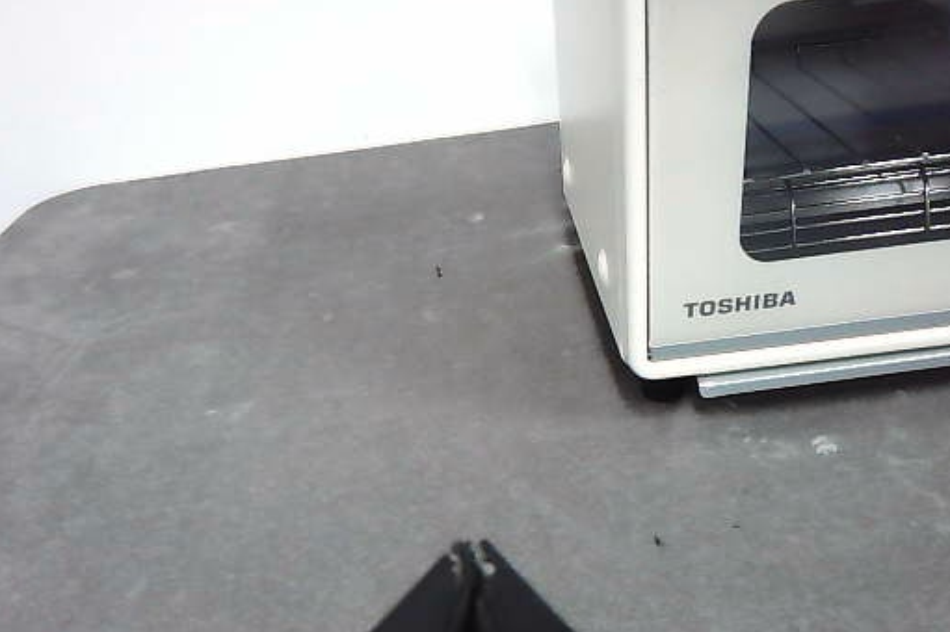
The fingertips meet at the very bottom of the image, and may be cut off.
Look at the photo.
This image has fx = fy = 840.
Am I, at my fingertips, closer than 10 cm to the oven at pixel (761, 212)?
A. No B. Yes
A. No
